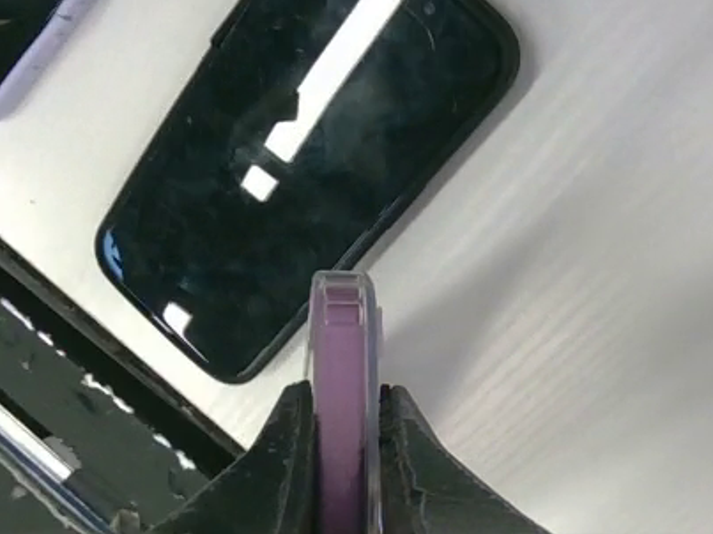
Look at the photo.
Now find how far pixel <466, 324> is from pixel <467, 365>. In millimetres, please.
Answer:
It comes to 14 mm.
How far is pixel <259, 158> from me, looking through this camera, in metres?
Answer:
Roughly 0.238 m.
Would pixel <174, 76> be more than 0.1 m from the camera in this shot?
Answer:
yep
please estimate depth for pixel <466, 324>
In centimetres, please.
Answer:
Depth: 23.9 cm.
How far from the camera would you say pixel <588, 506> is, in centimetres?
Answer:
It's about 24.2 cm away.
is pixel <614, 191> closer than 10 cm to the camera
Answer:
nope
